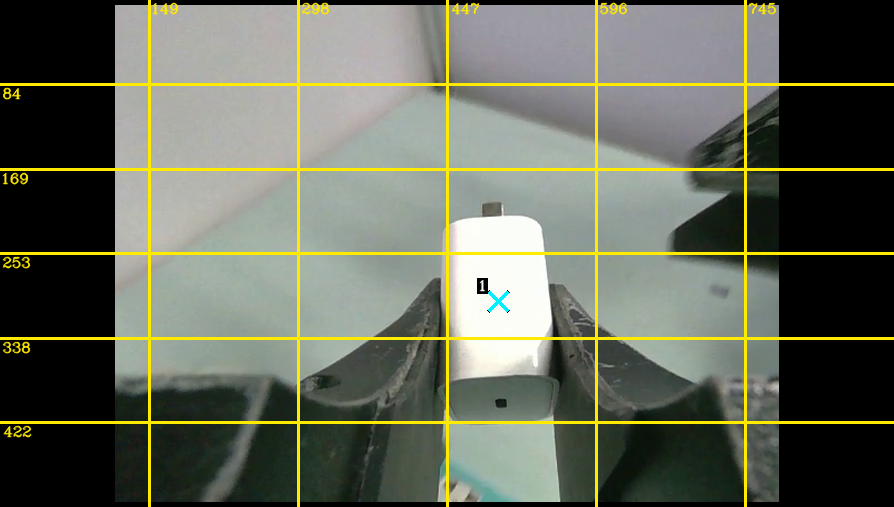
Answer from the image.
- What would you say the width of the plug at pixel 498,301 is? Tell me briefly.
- I'd estimate 2.7 cm.
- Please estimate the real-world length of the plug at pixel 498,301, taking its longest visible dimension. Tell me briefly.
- 5.8 cm end to end.
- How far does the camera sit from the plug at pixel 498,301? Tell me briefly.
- About 11.4 cm from the camera.
